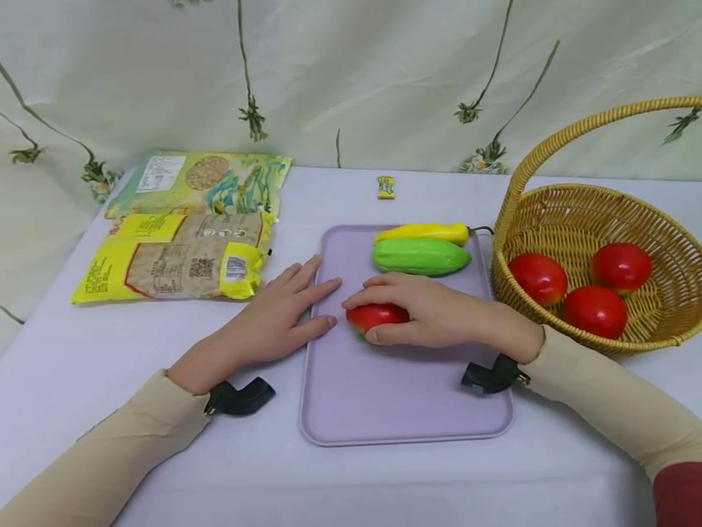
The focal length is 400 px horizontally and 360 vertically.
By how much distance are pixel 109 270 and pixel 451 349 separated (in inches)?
15.80

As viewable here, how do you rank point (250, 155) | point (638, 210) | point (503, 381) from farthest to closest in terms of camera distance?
1. point (250, 155)
2. point (638, 210)
3. point (503, 381)

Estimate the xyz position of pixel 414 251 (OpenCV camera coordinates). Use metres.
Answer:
(0.079, -0.016, 0.490)

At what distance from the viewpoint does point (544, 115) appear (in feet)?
1.70

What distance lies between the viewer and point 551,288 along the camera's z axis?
0.43m

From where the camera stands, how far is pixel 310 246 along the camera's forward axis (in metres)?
0.56

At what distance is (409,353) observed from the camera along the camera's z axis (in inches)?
17.67

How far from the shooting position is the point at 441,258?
48.7 cm

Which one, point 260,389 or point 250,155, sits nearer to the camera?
point 260,389

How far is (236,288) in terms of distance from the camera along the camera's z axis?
498mm

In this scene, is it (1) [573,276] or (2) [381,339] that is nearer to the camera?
(2) [381,339]

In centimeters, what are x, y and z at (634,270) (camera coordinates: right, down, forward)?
(34.0, 1.0, 43.8)

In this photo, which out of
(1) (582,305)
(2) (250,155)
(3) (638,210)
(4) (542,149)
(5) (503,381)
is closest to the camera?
(4) (542,149)

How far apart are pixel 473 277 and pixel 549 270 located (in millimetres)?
98

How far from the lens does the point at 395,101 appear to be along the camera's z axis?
1.745 ft

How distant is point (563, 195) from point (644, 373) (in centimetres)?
26.5

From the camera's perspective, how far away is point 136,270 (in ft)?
1.67

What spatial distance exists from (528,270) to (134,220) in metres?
0.49

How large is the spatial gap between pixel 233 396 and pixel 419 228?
30.2 centimetres

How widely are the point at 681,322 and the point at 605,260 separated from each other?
108 mm

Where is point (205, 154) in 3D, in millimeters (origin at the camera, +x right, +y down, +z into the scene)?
(-215, -183, 649)

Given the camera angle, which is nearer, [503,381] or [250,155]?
[503,381]

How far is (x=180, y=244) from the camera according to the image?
528 millimetres
